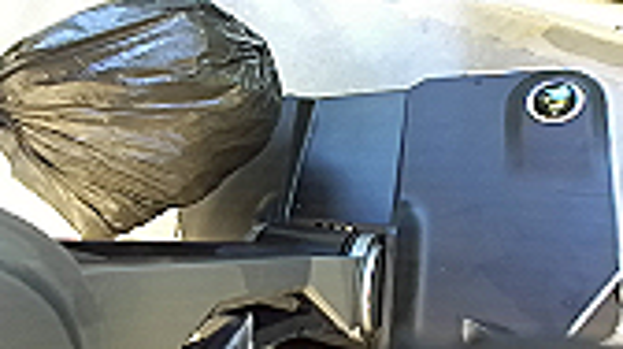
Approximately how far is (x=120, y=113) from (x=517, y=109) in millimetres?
438

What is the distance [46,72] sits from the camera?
0.30 m

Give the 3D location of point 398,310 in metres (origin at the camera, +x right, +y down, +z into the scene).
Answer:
(0.104, 0.160, 0.396)

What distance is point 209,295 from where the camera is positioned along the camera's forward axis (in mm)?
200

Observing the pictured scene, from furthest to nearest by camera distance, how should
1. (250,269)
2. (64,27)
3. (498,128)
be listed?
(498,128)
(64,27)
(250,269)

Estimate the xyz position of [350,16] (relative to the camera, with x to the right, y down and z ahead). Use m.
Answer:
(0.102, -0.404, 0.857)

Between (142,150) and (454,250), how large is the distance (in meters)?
0.36

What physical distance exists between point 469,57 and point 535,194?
0.44 m

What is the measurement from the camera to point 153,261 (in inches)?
7.01

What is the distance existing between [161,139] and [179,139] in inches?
0.69

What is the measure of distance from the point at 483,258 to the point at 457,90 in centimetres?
21.4

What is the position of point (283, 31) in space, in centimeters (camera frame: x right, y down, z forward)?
(-7.5, -40.2, 94.2)

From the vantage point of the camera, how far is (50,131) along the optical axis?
0.32 meters

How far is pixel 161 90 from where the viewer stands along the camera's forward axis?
32.2 cm

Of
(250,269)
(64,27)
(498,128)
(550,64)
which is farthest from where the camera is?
(550,64)

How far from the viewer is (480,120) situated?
0.42 metres

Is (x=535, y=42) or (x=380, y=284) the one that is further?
(x=535, y=42)

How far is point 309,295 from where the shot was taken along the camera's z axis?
0.969ft

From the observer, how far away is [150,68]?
0.32m

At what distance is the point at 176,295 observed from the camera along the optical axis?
0.18 m

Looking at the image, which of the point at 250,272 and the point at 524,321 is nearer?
the point at 250,272

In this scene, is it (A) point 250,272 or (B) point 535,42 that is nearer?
(A) point 250,272

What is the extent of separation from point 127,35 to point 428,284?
0.41 m
